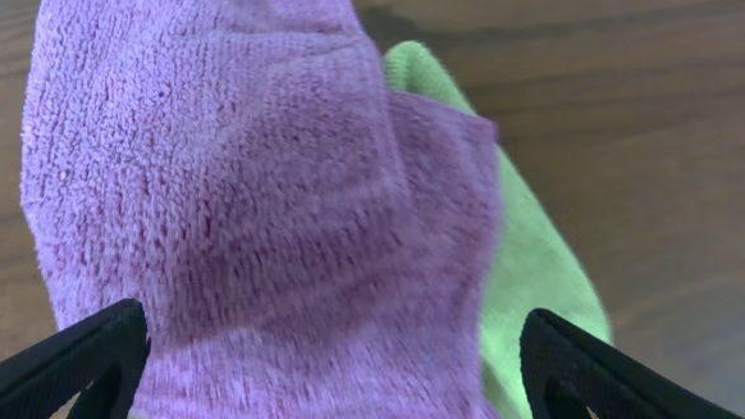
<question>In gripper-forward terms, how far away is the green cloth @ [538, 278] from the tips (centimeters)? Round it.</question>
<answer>Approximately 5 centimeters.</answer>
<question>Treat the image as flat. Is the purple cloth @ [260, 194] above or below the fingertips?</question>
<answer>The purple cloth @ [260, 194] appears above the fingertips in the image.</answer>
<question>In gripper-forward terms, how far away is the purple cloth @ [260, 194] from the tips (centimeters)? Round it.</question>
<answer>Approximately 5 centimeters.</answer>
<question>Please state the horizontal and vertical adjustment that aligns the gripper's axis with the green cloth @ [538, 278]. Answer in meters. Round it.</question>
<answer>You'd move 0.07 meters to the right and 0.02 meters down.</answer>
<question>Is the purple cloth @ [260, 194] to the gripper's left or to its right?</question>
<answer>For the purple cloth @ [260, 194], it's left.</answer>
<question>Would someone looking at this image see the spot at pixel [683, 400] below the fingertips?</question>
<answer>Yes.</answer>
